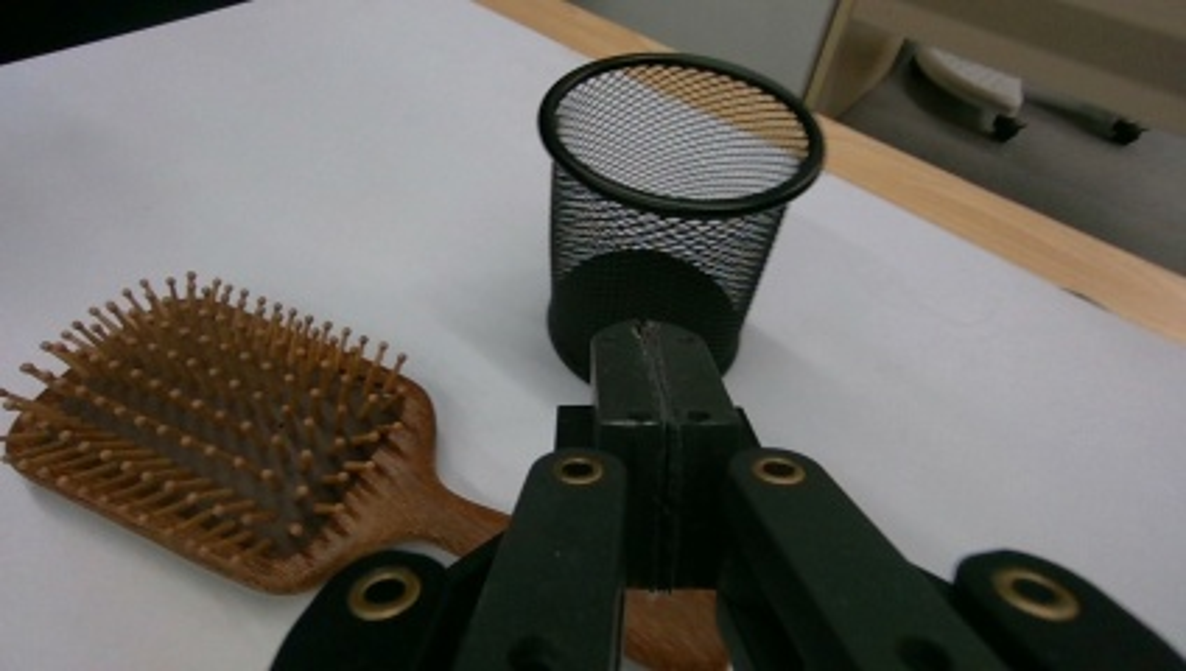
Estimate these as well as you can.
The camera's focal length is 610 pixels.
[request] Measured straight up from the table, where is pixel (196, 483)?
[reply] 0.020 m
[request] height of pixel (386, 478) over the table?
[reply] 0.015 m
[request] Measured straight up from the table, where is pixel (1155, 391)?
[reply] 0.000 m
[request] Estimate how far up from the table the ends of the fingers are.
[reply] 0.107 m
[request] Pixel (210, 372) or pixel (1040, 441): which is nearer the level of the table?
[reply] pixel (1040, 441)
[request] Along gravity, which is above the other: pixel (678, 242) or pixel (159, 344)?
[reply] pixel (678, 242)
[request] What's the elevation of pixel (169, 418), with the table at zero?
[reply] 0.021 m
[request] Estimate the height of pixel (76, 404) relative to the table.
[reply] 0.020 m
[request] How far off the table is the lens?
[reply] 0.198 m
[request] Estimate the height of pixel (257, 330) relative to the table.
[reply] 0.021 m
